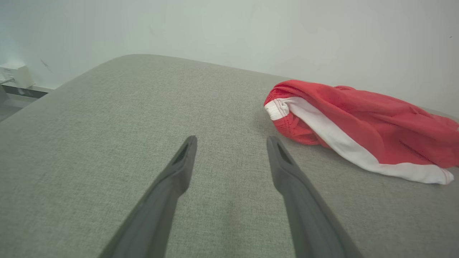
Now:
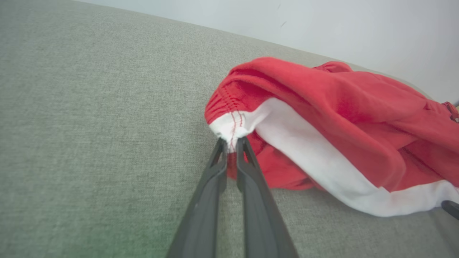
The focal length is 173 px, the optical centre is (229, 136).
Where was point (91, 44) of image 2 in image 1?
[202, 78]
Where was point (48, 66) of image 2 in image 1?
[187, 86]
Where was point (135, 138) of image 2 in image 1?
[227, 115]
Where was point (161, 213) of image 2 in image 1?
[239, 141]
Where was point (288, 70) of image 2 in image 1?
[298, 82]
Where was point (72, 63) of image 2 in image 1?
[196, 85]
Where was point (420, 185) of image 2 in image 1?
[409, 163]
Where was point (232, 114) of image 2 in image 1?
[273, 100]
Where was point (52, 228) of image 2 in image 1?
[198, 137]
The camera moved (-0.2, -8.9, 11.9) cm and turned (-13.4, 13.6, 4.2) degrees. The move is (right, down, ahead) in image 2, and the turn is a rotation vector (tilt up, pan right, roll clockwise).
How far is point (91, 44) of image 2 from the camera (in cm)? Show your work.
Match in image 1: (202, 78)
Lens distortion: too large to triangulate
Depth ≈ 16.2 cm
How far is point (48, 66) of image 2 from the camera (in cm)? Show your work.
Match in image 1: (187, 86)
Lens distortion: too large to triangulate
Depth ≈ 13.2 cm
